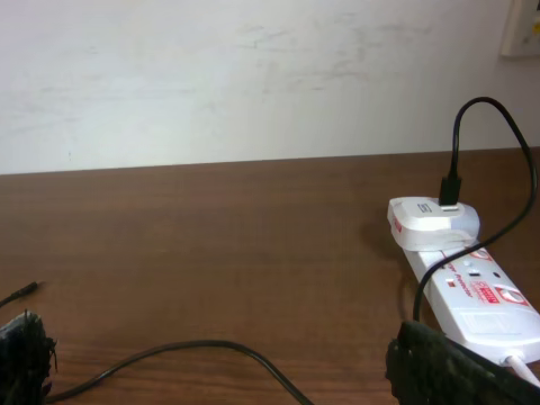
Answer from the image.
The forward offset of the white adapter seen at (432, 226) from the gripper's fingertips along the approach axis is 218 mm.
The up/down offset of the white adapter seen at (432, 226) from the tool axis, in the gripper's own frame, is 86 mm down.
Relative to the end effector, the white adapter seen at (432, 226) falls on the right.
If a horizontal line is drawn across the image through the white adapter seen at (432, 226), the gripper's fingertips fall below it.
